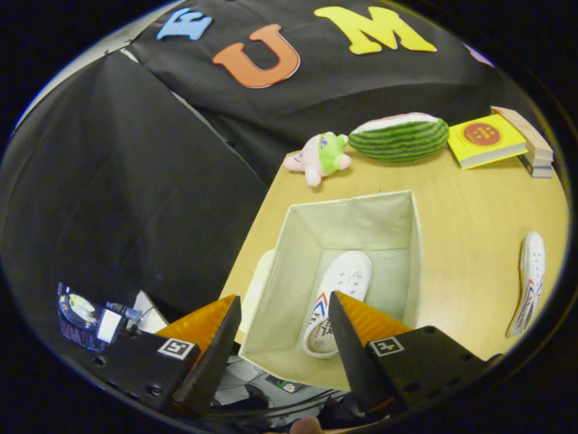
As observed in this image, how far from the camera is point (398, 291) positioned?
0.924 feet

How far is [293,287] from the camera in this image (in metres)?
0.309

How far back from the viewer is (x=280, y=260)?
0.282 meters

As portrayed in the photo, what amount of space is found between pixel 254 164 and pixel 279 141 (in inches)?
8.85

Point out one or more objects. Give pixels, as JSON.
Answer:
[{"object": "desk", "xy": [471, 217]}]

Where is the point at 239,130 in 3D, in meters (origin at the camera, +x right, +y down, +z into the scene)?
(-0.218, -0.447, 0.773)

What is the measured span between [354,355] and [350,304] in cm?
5.1

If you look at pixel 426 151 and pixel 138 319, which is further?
pixel 138 319

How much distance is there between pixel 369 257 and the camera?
1.179 ft

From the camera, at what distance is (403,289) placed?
27.9 centimetres

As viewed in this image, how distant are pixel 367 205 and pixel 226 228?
0.843 metres

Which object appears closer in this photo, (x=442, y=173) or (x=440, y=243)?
(x=440, y=243)

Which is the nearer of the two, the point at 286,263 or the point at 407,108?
the point at 286,263

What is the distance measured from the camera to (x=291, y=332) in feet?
0.959

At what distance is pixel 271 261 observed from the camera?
27.3 centimetres

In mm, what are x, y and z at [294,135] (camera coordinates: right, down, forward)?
(23, -390, 750)

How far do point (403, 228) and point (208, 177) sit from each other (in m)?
0.843

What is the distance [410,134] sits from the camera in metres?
0.362
